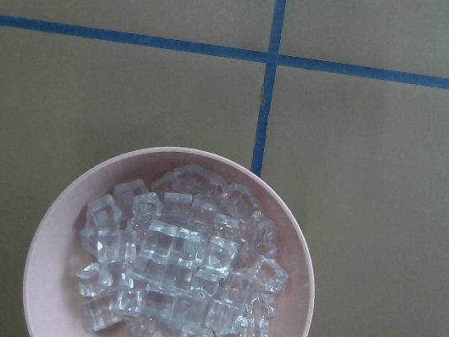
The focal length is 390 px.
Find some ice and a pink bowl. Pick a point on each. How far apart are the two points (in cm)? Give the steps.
Ice: pixel (87, 277), depth ≈ 31.6 cm
Pink bowl: pixel (51, 298), depth ≈ 29.4 cm
Offset across the image ≈ 2.0 cm
Depth offset = 31.6 − 29.4 = 2.2 cm
Total distance = √(offset across the image² + depth offset²) = √(2.0² + 2.2²) = 3.0 cm
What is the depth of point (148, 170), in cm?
31.5
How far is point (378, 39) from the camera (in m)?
0.372
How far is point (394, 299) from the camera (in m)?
0.370
